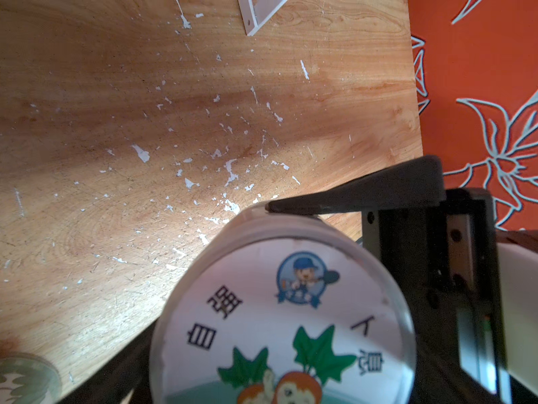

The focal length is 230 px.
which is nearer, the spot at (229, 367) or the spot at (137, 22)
the spot at (229, 367)
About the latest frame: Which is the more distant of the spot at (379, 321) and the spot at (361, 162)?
the spot at (361, 162)
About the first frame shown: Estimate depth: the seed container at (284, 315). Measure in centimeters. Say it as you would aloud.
seven centimetres
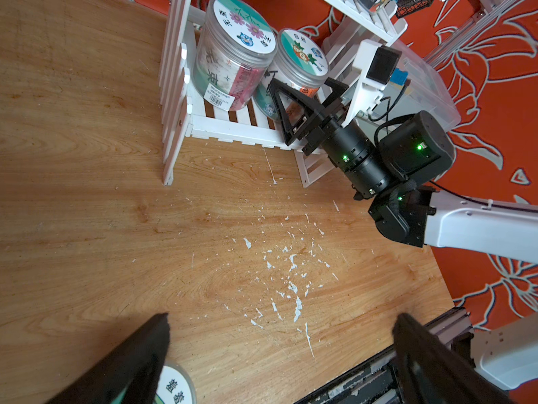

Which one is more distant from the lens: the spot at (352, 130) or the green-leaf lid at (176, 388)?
the spot at (352, 130)
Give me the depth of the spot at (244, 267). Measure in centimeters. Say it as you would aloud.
thirty-eight centimetres
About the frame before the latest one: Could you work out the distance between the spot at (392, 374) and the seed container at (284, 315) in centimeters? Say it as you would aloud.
four centimetres
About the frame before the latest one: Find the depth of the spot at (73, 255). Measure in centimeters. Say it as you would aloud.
twenty-one centimetres
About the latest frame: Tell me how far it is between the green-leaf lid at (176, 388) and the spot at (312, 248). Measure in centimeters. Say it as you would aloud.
thirty-one centimetres
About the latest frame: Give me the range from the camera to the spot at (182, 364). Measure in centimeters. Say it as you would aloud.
twenty-nine centimetres
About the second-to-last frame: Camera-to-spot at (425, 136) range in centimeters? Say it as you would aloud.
fifty-nine centimetres
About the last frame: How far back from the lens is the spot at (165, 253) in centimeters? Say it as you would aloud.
thirty-three centimetres
